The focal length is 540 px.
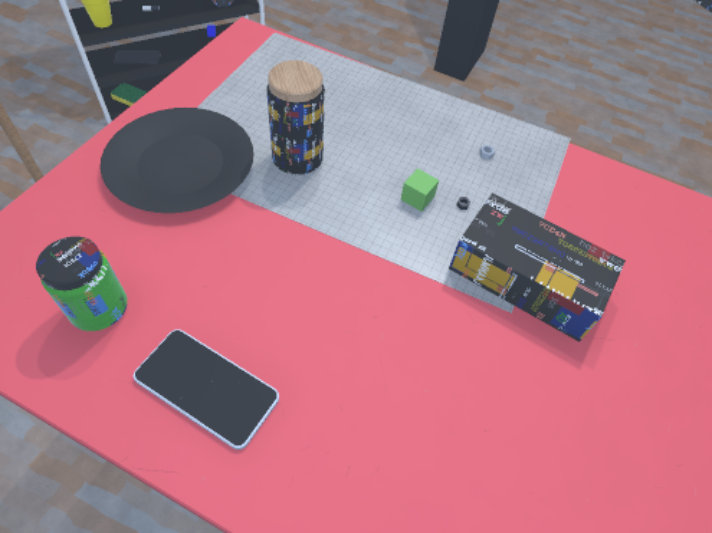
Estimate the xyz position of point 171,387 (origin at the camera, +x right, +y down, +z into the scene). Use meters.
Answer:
(-0.190, 0.124, 0.569)

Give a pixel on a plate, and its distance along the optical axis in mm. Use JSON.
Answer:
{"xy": [176, 160], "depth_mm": 748}

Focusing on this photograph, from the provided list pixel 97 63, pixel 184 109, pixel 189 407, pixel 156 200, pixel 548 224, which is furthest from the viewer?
pixel 97 63

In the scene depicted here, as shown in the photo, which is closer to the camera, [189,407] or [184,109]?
[189,407]

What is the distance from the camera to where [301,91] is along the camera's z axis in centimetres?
63.6

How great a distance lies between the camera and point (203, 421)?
0.552 m

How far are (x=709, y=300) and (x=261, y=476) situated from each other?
587 mm

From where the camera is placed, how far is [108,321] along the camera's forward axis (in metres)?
0.597

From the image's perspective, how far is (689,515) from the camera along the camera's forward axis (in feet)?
1.768

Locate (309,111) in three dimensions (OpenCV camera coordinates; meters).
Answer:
(-0.057, -0.191, 0.659)

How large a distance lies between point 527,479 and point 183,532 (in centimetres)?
92.9

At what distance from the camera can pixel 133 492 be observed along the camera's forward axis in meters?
1.245

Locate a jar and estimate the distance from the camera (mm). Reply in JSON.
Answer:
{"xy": [297, 117], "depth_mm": 660}

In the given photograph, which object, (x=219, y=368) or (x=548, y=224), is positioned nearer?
(x=219, y=368)

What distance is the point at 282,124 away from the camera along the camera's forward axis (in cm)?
67.3

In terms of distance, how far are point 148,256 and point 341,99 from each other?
0.387m

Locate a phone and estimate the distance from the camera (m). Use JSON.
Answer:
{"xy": [207, 388], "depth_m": 0.571}

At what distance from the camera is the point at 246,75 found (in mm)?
865

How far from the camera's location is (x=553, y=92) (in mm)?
2148

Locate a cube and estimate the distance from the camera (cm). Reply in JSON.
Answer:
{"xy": [419, 190], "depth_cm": 70.6}

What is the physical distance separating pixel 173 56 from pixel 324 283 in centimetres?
151.2
